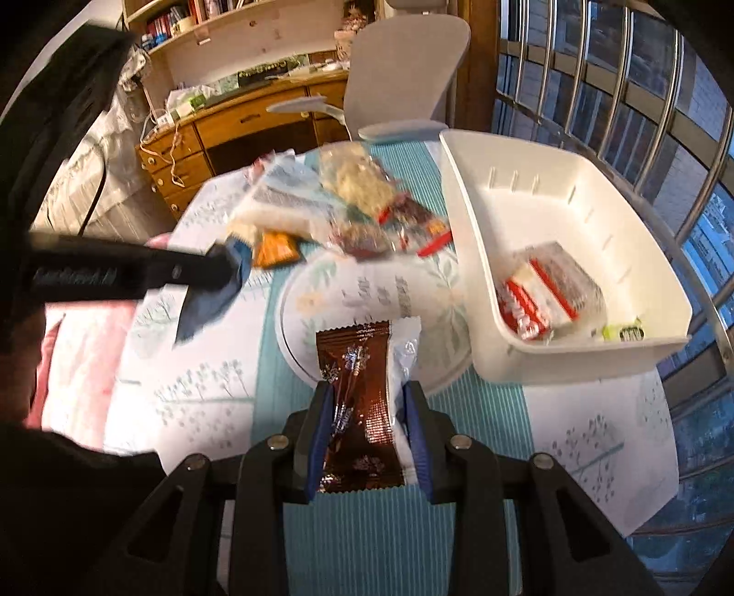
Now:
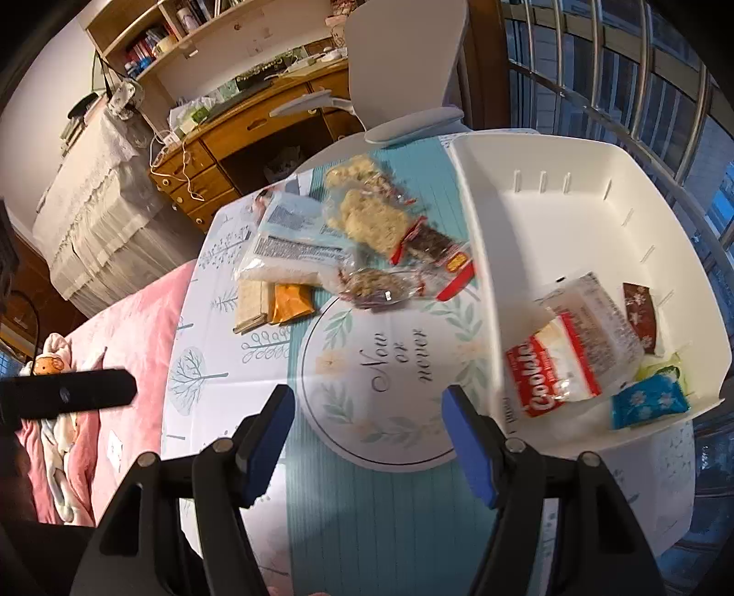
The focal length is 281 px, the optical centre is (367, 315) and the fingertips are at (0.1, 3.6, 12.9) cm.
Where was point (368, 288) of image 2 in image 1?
[358, 233]
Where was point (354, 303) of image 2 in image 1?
[342, 247]
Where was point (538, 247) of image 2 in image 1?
[508, 227]
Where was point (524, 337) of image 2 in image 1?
[501, 280]
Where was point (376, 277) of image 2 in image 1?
[366, 227]
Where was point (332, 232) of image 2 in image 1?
[325, 192]
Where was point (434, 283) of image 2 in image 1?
[416, 241]
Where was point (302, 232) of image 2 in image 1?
[297, 189]
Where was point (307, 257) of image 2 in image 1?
[300, 208]
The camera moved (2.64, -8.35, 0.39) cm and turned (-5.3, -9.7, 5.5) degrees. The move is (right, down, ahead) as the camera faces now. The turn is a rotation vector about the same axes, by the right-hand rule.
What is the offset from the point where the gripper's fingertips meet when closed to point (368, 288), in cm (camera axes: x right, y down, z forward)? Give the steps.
Match in image 1: (358, 233)
Lens distortion: small
Corrected for the turn = (358, 233) rotated by (5.3, 9.7, -5.5) degrees = (397, 202)
Shift in y = 202 - 288 = -86 px
Pixels from centre = 202 - 315 = -113 px
Depth = (focal length · move down - pixels from centre · move ahead) / shift = (281 · (-8.35) - (-113) · 0.39) / (-86) = (-2346.35 - (-44.07)) / (-86) = -2302.28 / (-86) = 26.8 cm
Right of the camera = (x - centre x) · depth / focal length = (368 - 367) · 26.8 / 281 = 0.1 cm
Down from the camera = (y - centre y) · depth / focal length = (288 - 315) · 26.8 / 281 = -2.6 cm
From the fingertips = (right, down, depth) - fingertips = (0.1, -2.6, 26.8) - (0.1, 3.6, 12.9) = (0.0, -6.2, 13.9) cm
If I closed now, would that point be between the fingertips? no
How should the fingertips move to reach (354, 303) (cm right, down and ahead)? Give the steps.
Match in image 1: (342, 247)
Lens distortion: small
Corrected for the turn = (342, 247) rotated by (5.3, 9.7, -5.5) degrees = (382, 219)
Shift in y = 219 - 303 = -84 px
Pixels from centre = 219 - 315 = -96 px
Depth = (focal length · move down - pixels from centre · move ahead) / shift = (281 · (-8.35) - (-96) · 0.39) / (-84) = (-2346.35 - (-37.44)) / (-84) = -2308.91 / (-84) = 27.5 cm
Right of the camera = (x - centre x) · depth / focal length = (354 - 367) · 27.5 / 281 = -1.3 cm
Down from the camera = (y - centre y) · depth / focal length = (303 - 315) · 27.5 / 281 = -1.2 cm
From the fingertips = (right, down, depth) - fingertips = (-1.3, -1.2, 27.5) - (0.1, 3.6, 12.9) = (-1.4, -4.8, 14.6) cm
If I closed now, would that point be between the fingertips? no
